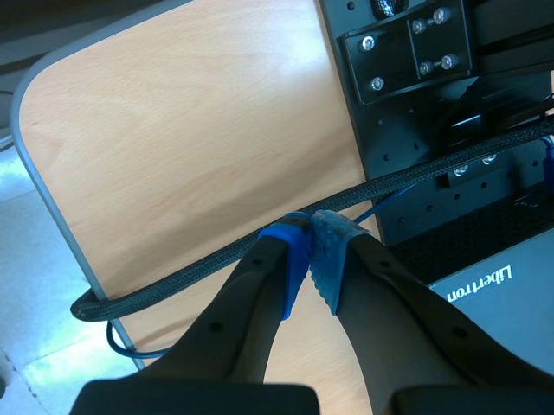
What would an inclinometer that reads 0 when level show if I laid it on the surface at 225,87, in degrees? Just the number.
0
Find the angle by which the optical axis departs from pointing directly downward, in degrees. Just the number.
18
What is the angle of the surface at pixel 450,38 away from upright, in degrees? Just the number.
6
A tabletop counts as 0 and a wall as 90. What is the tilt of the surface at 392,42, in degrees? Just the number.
7
